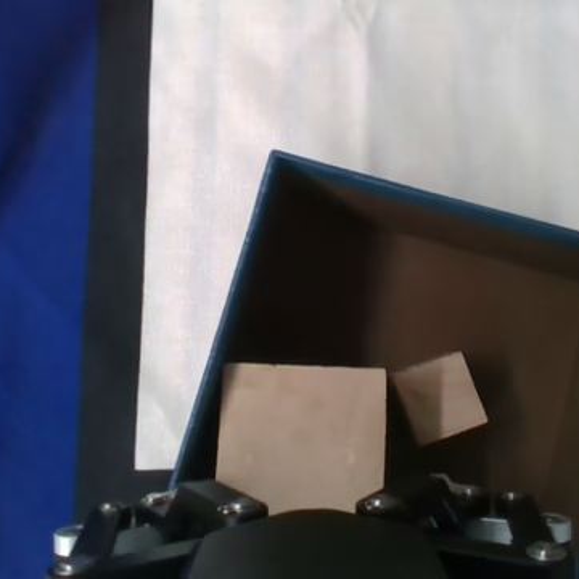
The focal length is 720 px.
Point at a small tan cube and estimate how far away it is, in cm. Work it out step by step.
Location: (436, 388)
Opposite edges: (425, 363), (453, 435)
Size in pixels = √((453 − 425)² + (435 − 363)²) = 77 px
True size ≈ 3.0 cm
Distance = focal length × true size ÷ size in pixels = 720 × 3.0 ÷ 77 = 28.1 cm
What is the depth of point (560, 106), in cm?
33.8
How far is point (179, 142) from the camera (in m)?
0.34
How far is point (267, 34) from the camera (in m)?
0.34
